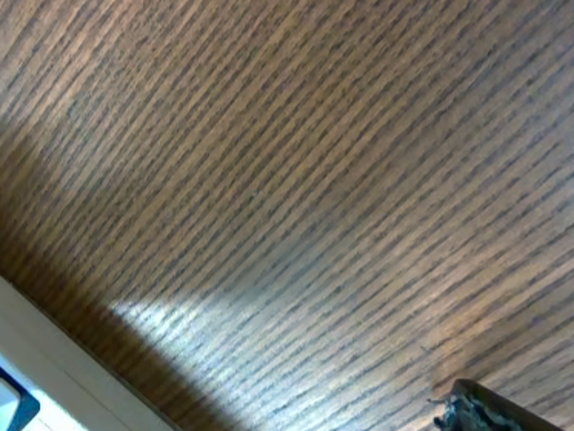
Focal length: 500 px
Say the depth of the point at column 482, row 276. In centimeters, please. Maybe 10.0 centimeters.
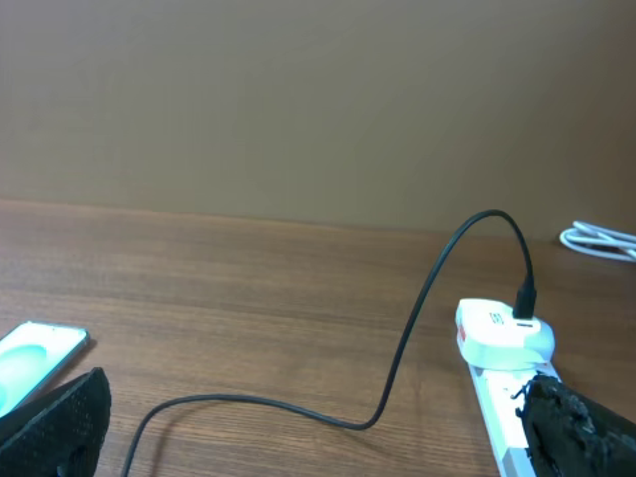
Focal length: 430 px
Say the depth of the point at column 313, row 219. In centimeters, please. Maybe 64.7 centimeters.
